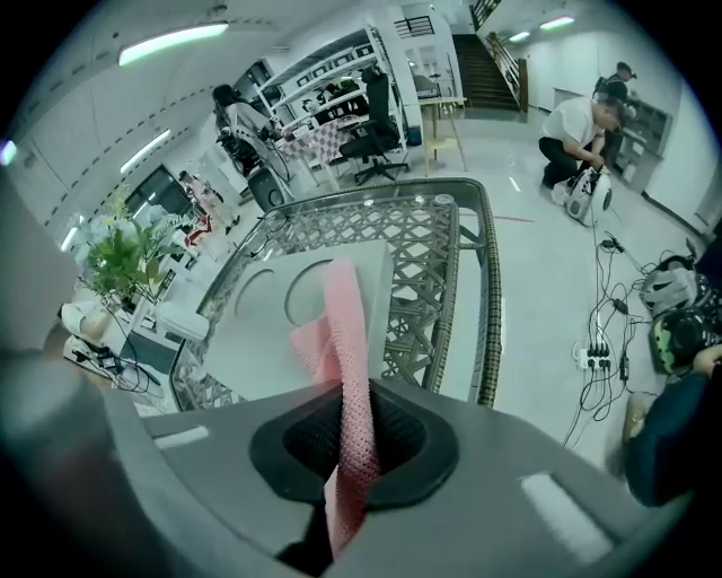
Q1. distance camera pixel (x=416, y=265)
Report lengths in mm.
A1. Maybe 218 millimeters.

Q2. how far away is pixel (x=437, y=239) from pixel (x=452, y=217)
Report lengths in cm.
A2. My estimate is 5.5 centimeters.

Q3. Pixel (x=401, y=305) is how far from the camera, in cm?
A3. The depth is 19.8 centimeters.

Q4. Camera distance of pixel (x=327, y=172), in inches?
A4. 59.5 inches or so.

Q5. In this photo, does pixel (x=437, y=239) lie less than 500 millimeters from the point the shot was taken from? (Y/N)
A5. Y

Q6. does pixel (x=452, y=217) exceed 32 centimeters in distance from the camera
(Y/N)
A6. N

